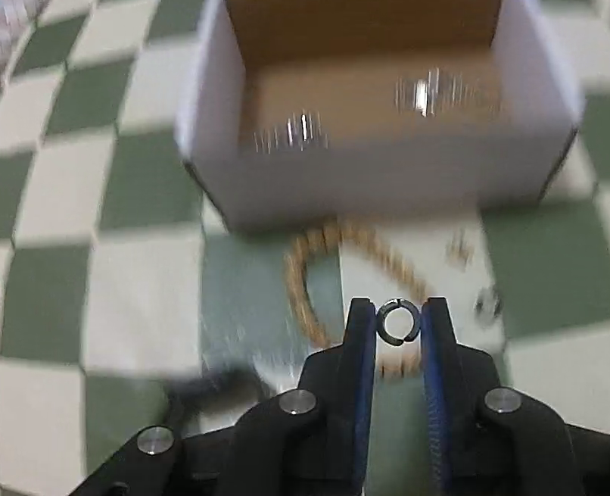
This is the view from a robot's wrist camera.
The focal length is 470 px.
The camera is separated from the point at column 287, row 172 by 20.7 cm.
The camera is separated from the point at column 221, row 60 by 24.3 cm.
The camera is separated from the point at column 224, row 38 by 24.7 cm.
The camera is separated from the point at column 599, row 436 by 6.9 cm.
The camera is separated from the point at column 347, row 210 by 24.2 cm.
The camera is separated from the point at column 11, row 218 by 28.9 cm.
